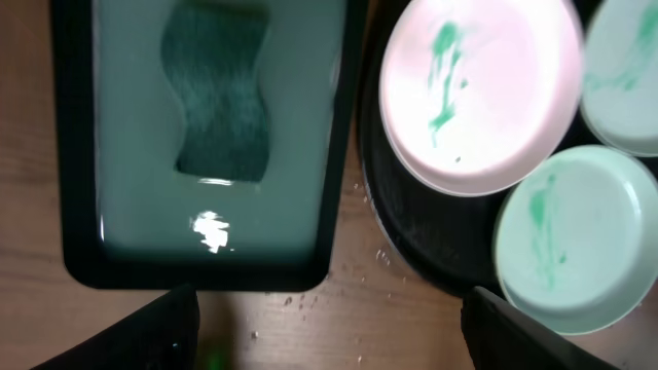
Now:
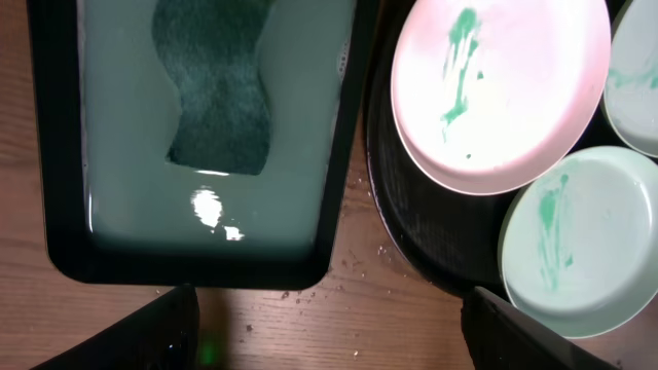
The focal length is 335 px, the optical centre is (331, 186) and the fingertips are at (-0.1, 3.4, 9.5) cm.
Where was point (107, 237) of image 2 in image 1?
[117, 248]
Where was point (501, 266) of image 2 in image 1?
[496, 266]
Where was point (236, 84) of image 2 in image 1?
[237, 98]
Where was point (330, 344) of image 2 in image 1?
[334, 350]
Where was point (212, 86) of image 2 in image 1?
[215, 100]
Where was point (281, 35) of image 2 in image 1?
[277, 53]
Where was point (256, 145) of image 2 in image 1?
[257, 154]
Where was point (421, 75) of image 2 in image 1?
[408, 85]
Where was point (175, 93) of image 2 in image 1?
[181, 108]
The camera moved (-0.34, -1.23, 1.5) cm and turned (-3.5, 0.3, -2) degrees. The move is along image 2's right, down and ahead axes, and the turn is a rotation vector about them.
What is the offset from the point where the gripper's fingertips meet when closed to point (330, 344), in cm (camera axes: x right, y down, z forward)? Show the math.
Match in image 1: (334, 350)
Lens distortion: small
Without the rotation = (334, 350) rotated by (3.5, -0.3, 2) degrees = (327, 325)
Disparity in y = 325 - 344 = -19 px
Pixels from centre = 325 - 186 = 139 px
Depth = (focal length * move down - pixels from centre * move ahead) / disparity = (335 * (-1.23) - 139 * 1.5) / (-19) = (-412.05 - 208.5) / (-19) = -620.55 / (-19) = 32.7 cm
Right of the camera: about -0.1 cm
Down from the camera: about 15.6 cm
Offset = (right, down, depth) - fingertips = (-0.1, 15.6, 32.7) - (-0.1, 3.4, 9.5) = (0.0, 12.2, 23.2) cm
Between the fingers? no
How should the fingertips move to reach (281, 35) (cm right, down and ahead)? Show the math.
Match in image 1: (277, 53)
Lens distortion: small
Without the rotation = (277, 53) rotated by (3.5, -0.3, 2) degrees = (279, 27)
Disparity in y = 27 - 35 = -8 px, too small to triangulate
Depth: about 23.0 cm
Right of the camera = (x - centre x) * depth / focal length = (281 - 331) * 23.0 / 335 = -3.4 cm
Down from the camera = (y - centre y) * depth / focal length = (35 - 186) * 23.0 / 335 = -10.4 cm
Offset = (right, down, depth) - fingertips = (-3.4, -10.4, 23.0) - (-0.1, 3.4, 9.5) = (-3.3, -13.8, 13.5) cm
Between the fingers? no
